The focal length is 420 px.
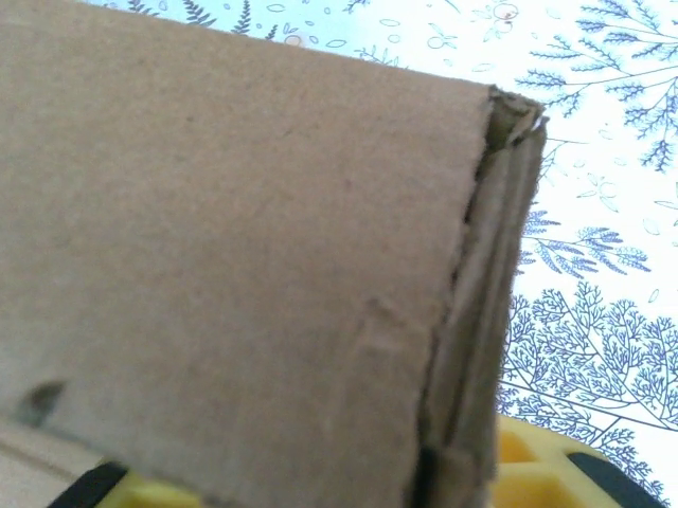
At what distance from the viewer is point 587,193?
19.3 cm

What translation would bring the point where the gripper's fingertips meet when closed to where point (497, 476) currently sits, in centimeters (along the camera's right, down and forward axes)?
(2.1, -0.4, -3.5)

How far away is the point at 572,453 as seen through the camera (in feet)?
0.207

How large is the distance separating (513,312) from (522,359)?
0.020 m

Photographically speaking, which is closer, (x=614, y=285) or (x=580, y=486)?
(x=580, y=486)

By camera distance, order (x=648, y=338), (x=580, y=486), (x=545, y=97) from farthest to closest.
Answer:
(x=545, y=97) > (x=648, y=338) > (x=580, y=486)

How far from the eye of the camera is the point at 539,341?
177 mm

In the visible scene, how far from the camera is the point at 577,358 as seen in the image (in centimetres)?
17.4

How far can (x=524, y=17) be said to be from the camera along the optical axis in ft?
0.732

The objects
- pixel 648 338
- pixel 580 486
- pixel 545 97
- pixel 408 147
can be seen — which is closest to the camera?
pixel 580 486

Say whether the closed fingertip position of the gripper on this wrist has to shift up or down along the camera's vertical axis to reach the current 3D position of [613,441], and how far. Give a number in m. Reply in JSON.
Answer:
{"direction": "down", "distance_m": 0.040}

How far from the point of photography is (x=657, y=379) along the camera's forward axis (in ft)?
0.553

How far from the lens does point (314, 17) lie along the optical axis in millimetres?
235

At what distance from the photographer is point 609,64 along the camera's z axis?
0.691ft

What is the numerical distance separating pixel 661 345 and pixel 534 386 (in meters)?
0.057

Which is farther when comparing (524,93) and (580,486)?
(524,93)

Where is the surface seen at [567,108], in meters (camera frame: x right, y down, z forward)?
(0.113, -0.073, 0.206)

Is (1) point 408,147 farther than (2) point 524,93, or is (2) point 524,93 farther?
(2) point 524,93

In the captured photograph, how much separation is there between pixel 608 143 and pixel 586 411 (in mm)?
126

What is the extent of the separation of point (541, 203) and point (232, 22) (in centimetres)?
19.8

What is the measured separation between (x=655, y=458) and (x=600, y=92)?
169 mm

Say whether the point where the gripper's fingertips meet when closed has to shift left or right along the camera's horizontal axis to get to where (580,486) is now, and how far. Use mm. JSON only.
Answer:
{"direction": "right", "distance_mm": 31}

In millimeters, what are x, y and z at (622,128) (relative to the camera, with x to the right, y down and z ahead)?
(137, -61, 200)

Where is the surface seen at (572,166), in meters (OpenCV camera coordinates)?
(0.111, -0.042, 0.197)

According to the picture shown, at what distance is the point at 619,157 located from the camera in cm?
19.7

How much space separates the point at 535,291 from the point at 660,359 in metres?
0.056

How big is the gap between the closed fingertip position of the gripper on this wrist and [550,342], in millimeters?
121
